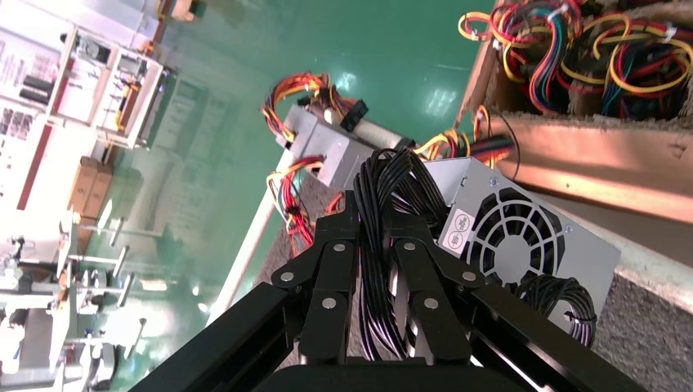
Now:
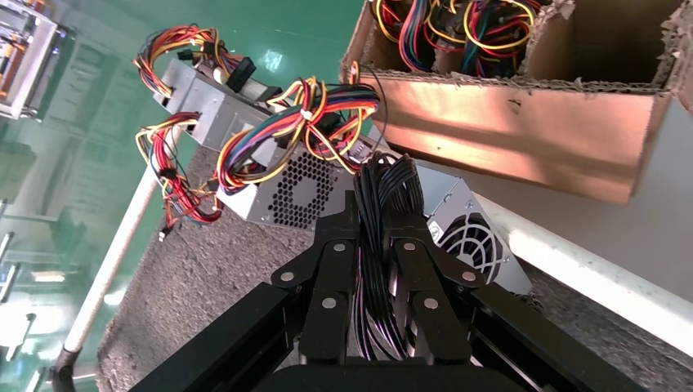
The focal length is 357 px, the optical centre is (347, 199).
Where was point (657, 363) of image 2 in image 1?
out of view
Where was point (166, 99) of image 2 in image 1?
[288, 142]
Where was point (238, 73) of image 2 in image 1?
[351, 114]
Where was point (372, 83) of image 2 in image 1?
[501, 127]
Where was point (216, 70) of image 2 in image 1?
[327, 111]
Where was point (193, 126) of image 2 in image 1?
[318, 169]
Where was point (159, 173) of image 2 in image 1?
[286, 210]
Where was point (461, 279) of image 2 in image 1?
on the gripper
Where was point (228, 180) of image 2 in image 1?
hidden
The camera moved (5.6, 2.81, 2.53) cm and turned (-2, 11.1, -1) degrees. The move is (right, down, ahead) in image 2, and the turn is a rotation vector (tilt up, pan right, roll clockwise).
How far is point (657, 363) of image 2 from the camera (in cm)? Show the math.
Same point in image 1: out of view, so can't triangulate
Depth by eye ≈ 24.7 cm
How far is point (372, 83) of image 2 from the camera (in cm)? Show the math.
Same point in image 1: (501, 127)
Lens distortion: small
Without the rotation = (501, 127) rotated by (2, -11.1, 1) degrees = (426, 121)
Shift in x = 426 - 372 = 54 px
Pixels from centre = 426 - 347 = 79 px
Depth = (focal length · move right - pixels from centre · move ahead) / shift = (357 · 5.6 - 79 · 2.53) / 54 = (1999.2 - 199.87) / 54 = 1799.33 / 54 = 33.3 cm
